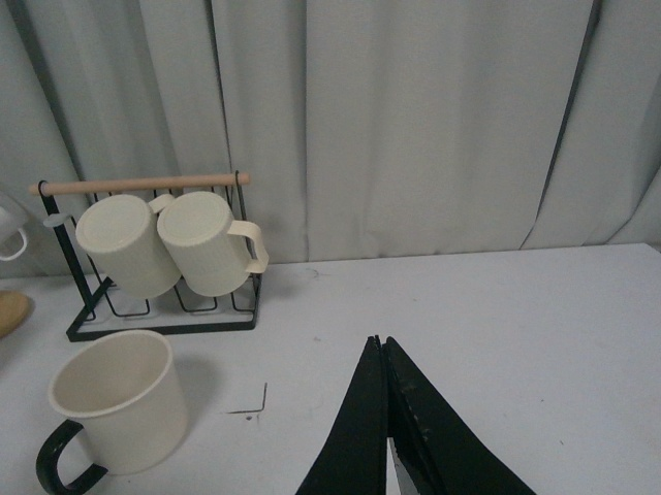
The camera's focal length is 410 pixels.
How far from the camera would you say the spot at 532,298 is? 0.545 metres
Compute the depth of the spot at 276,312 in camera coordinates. 0.532 metres
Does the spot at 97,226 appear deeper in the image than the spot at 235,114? no
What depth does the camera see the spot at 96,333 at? 0.487 metres
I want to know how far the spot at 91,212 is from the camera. 0.414 metres
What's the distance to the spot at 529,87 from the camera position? 0.483 metres
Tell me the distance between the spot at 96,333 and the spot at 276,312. 0.215 metres
